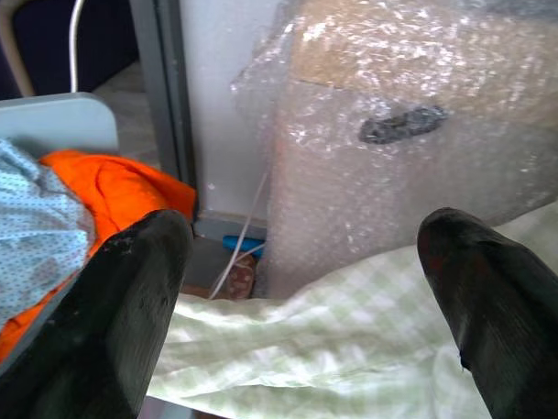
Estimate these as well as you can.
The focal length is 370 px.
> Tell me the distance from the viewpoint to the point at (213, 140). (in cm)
94.2 centimeters
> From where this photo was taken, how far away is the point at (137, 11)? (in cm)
73.2 centimeters
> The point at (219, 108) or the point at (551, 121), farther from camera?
The point at (219, 108)
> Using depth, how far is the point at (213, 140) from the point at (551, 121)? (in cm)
79.7 centimeters
